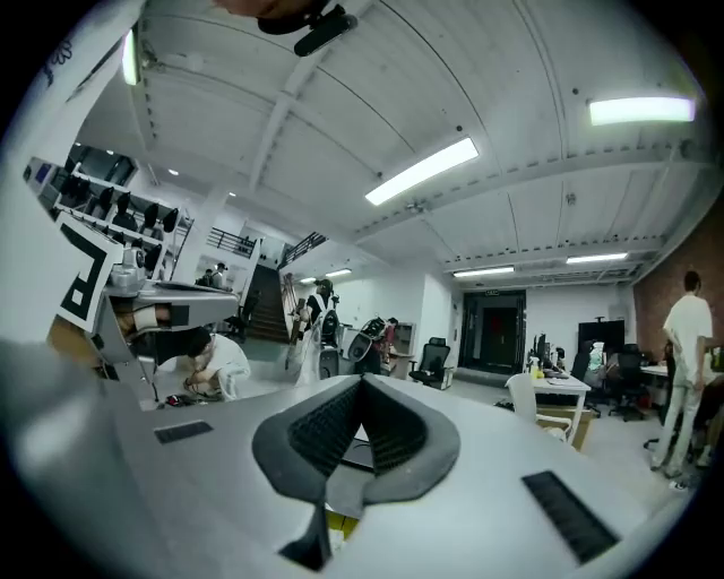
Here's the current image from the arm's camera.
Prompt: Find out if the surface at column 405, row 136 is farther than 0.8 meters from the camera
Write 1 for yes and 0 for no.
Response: 1

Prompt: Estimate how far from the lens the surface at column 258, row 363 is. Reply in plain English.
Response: 2.11 meters.

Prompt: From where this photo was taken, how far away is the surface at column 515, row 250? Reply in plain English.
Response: It's 2.60 meters away.

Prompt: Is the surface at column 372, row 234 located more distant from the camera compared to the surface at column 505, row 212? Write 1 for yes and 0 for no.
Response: 1

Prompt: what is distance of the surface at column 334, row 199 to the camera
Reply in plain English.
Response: Roughly 2.40 meters from the viewpoint.

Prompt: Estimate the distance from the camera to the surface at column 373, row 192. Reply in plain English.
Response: The camera is 1.63 meters from the surface at column 373, row 192.

